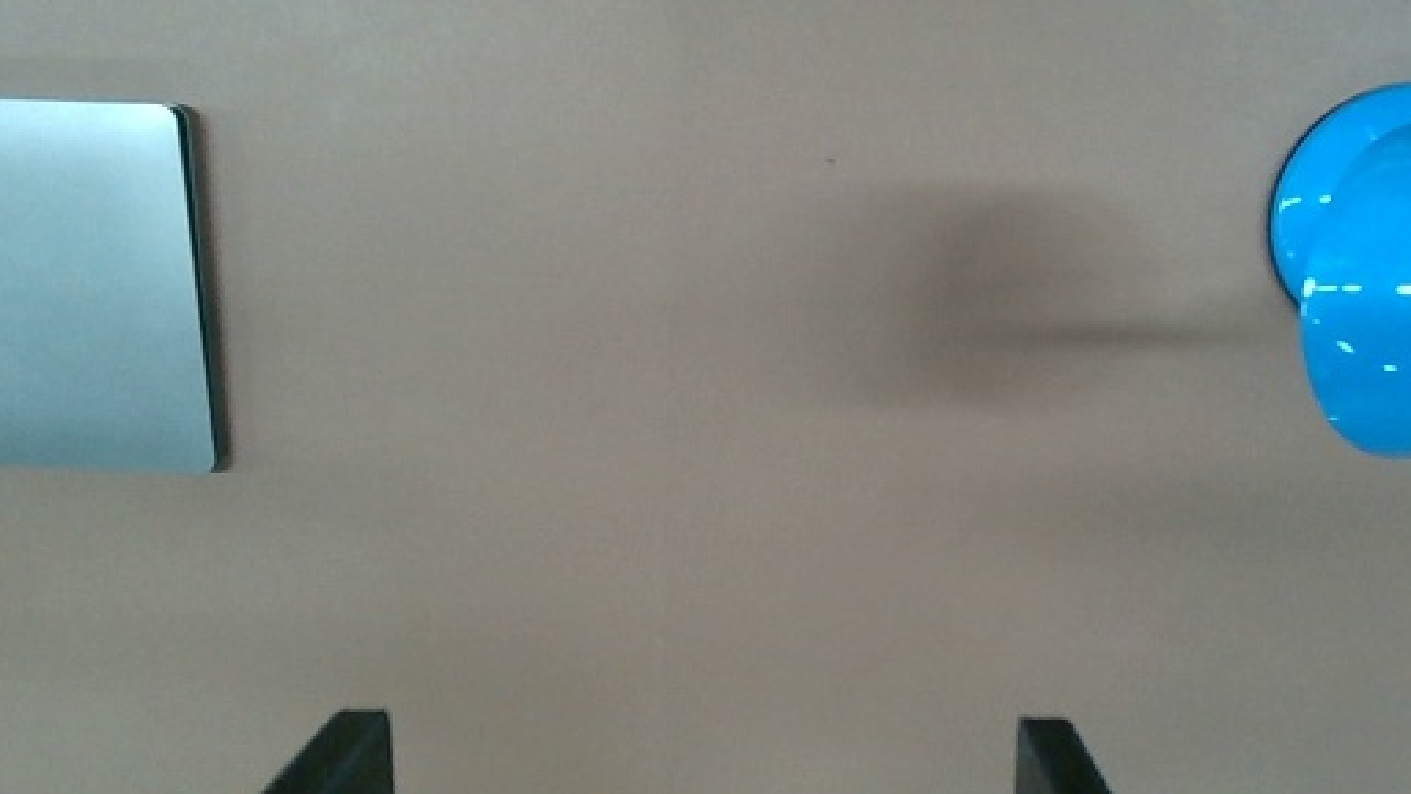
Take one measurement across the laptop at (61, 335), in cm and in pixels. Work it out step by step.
Real size ~ 21.0 cm
Edge pixels: (61, 103), (61, 465)
Size in pixels = 465 - 103 = 362 px
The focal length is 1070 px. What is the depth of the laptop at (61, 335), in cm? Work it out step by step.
Distance from the camera = focal length * real size / size in pixels = 1070 * 21.0 / 362 = 62.1 cm
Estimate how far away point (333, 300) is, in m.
0.602
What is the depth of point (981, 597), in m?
0.633
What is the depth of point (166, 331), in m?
0.601
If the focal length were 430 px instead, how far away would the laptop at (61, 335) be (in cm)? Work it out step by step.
Distance from the camera = focal length * real size / size in pixels = 430 * 21.0 / 362 = 24.9 cm
